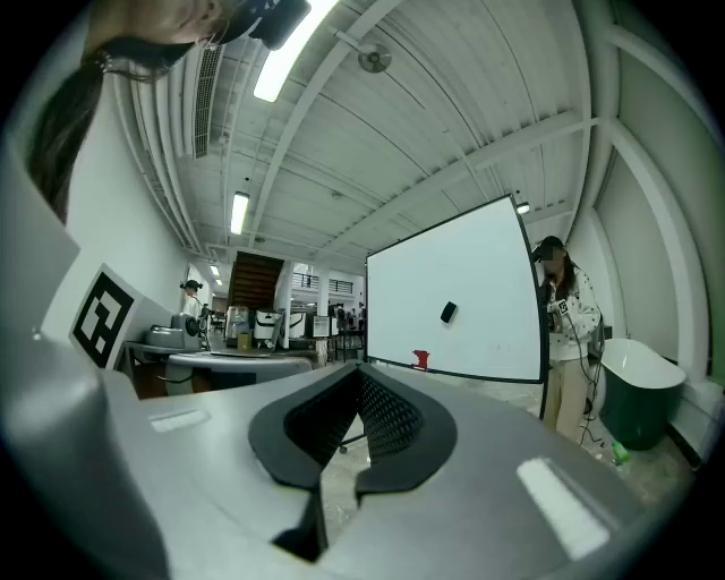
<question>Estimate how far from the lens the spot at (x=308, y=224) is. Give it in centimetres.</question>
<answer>approximately 275 cm</answer>
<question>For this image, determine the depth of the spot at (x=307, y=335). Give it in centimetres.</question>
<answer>approximately 308 cm</answer>
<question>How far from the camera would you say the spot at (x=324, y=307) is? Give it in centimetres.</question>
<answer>approximately 383 cm</answer>
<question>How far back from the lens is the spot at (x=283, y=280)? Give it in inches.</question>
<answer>approximately 159 in</answer>
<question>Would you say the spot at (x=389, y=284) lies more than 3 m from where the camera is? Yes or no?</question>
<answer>no</answer>
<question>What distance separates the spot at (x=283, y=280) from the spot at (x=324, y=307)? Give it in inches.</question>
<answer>approximately 51 in</answer>
